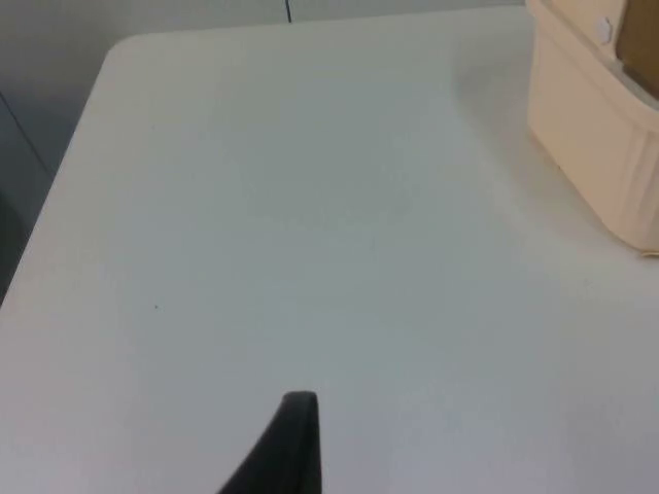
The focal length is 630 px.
Q1. Which is nearer in depth, the point at [562, 367] or the box at [587, 155]? Use a full sentence.
A1. Checking the point at [562, 367] against the box at [587, 155], the one with less depth is the point at [562, 367].

Q2. Range to the point at [359, 157]? Use a full sentence.
A2. From the lens, the point at [359, 157] is about 23.2 inches away.

Q3. Let me know the depth of the point at [126, 263]. Use a full sentence.
A3. The photo places the point at [126, 263] at a depth of 20.6 inches.

Q4. Can you tell how far the point at [500, 77] is from the camera? Use a full sentence.
A4. The z-distance from the camera to the point at [500, 77] is 25.6 inches.

Q5. which one closer to camera, the point at [493, 355] or the point at [562, 149]? Use a full sentence.
A5. In the depth comparison of the point at [493, 355] and the point at [562, 149], the closer one is the point at [493, 355].

Q6. The point at [2, 322] — depth? Use a full sentence.
A6. The point at [2, 322] sits 19.4 inches from the camera.

